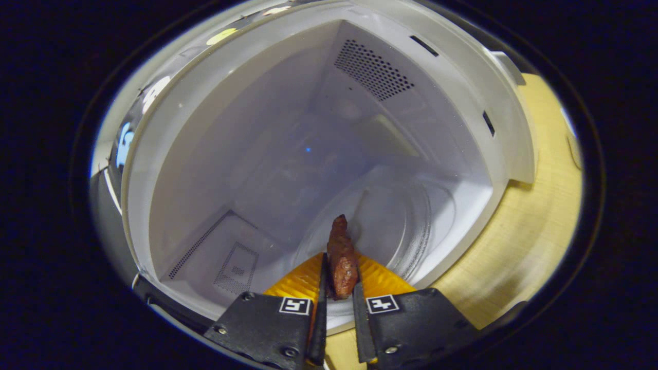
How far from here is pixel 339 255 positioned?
0.113 m

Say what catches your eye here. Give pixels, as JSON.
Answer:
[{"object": "open microwave", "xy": [318, 133]}]

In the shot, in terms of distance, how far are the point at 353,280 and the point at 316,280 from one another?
2.5cm

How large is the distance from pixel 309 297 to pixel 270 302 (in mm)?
24

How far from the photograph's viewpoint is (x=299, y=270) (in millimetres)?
107

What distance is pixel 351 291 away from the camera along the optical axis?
0.084 meters

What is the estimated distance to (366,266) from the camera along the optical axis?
10.8 cm

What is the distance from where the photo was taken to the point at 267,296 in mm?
64

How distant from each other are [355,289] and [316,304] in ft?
0.090

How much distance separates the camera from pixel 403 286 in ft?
0.254

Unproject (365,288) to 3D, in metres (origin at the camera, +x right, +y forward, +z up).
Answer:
(0.021, 0.081, -0.069)

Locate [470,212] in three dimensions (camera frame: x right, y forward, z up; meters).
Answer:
(0.123, 0.105, -0.024)

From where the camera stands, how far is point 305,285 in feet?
0.284

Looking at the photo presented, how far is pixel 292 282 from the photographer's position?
89 mm
